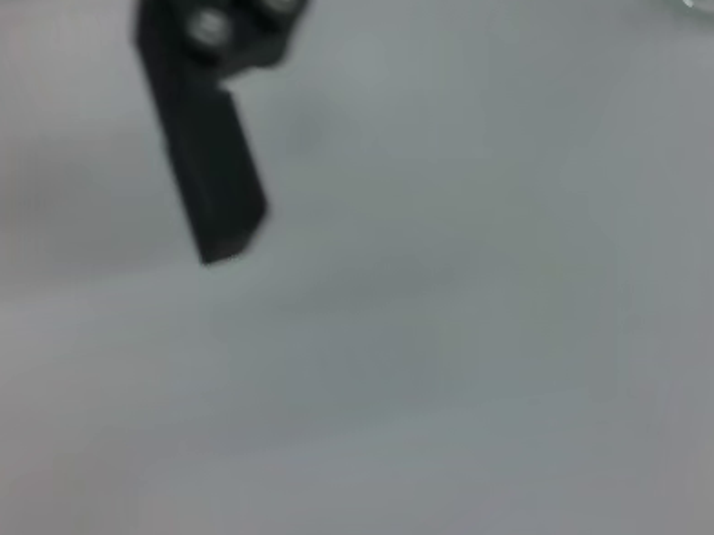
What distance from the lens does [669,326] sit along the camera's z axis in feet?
0.75

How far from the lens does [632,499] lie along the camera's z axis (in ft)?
0.70

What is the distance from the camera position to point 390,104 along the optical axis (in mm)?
252

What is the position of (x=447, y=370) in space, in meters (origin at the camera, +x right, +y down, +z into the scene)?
(0.018, 0.021, 0.225)

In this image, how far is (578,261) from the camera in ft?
0.77

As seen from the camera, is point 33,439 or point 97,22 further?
point 97,22

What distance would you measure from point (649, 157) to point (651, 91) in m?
0.02

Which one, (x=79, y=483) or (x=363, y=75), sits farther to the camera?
(x=363, y=75)

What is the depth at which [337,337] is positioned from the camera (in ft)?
0.75

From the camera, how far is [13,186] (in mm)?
244

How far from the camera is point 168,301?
232 mm

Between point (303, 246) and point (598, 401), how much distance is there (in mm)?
70

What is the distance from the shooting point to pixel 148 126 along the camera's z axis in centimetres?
25.1

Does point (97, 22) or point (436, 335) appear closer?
point (436, 335)

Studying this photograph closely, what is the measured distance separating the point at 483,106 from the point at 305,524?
0.10 meters

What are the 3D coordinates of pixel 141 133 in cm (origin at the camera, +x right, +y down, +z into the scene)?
(-4.8, -3.0, 25.0)

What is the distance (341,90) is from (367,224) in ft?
0.12

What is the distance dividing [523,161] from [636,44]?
0.04 m

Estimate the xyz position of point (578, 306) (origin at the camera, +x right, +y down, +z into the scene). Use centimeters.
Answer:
(4.7, 0.8, 23.0)

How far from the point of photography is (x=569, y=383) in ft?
0.73

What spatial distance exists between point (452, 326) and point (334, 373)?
0.087 ft
